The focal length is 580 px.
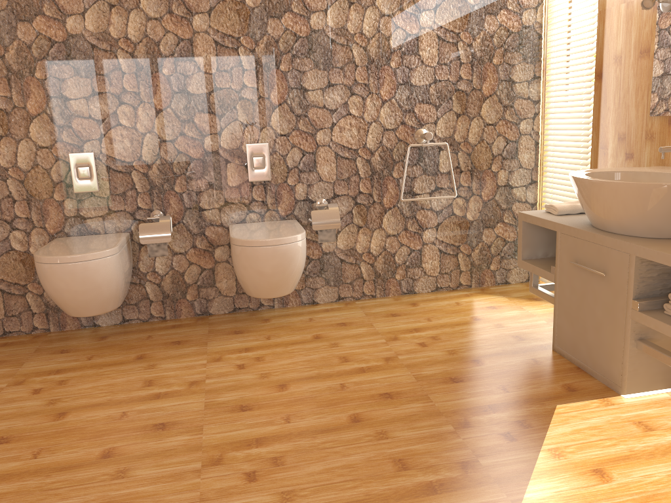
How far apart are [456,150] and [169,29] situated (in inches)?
65.2

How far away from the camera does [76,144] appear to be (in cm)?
291

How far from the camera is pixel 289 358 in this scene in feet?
8.55

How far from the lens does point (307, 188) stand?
10.4 feet

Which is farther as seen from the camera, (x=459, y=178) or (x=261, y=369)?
(x=459, y=178)

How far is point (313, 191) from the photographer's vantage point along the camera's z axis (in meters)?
3.19

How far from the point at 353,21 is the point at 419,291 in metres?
1.55

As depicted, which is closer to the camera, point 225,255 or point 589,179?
point 589,179

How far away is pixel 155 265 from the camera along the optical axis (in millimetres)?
3111

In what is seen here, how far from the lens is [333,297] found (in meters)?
3.34

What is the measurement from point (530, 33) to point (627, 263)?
5.75 feet

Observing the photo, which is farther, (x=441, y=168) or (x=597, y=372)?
(x=441, y=168)

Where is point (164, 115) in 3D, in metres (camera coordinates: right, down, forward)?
(-0.87, -0.69, 2.97)

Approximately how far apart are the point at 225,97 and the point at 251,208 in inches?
23.3

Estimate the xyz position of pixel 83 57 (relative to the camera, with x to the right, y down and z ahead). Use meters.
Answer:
(-1.23, -0.95, 2.84)

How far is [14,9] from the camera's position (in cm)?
274

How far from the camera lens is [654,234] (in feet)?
6.72

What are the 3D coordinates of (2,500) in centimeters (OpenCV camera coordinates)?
(-97, 72, 168)

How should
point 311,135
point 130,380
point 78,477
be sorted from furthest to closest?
1. point 311,135
2. point 130,380
3. point 78,477

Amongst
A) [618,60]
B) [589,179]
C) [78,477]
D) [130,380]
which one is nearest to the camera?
[78,477]

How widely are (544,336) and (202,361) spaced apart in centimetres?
158

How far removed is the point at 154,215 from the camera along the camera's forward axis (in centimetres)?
304

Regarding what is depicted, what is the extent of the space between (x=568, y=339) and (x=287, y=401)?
1.20 m
